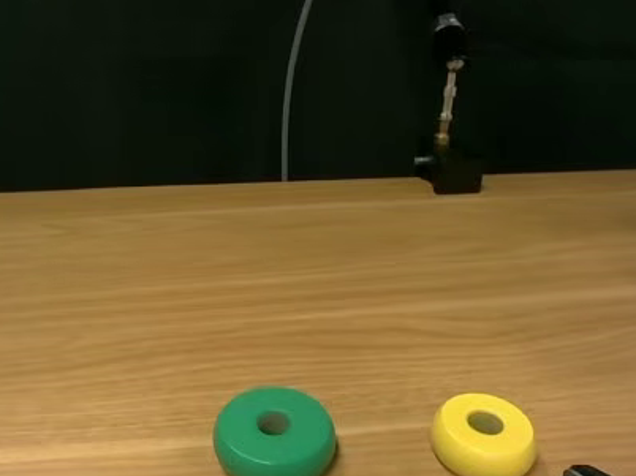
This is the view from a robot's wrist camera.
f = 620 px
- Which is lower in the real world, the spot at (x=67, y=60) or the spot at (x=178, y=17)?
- The spot at (x=67, y=60)
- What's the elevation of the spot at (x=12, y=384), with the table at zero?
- Roughly 0.0 cm
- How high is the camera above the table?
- Roughly 22.3 cm
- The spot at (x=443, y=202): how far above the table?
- Roughly 0.0 cm
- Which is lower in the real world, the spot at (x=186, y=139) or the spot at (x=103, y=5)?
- The spot at (x=186, y=139)
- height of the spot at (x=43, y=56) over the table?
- Roughly 10.9 cm
